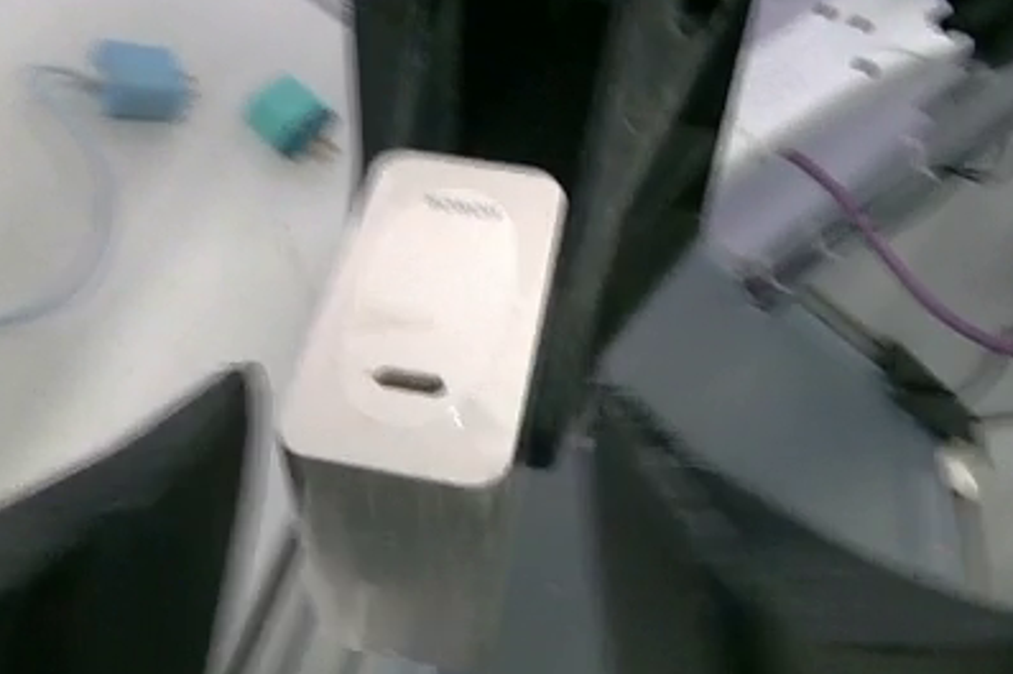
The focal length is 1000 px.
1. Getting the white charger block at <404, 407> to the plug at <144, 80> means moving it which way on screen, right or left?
left
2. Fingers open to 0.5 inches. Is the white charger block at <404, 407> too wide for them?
yes
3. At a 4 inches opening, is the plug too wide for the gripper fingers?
no
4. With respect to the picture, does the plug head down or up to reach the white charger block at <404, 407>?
down
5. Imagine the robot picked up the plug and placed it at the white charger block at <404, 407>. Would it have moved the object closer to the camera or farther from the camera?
closer
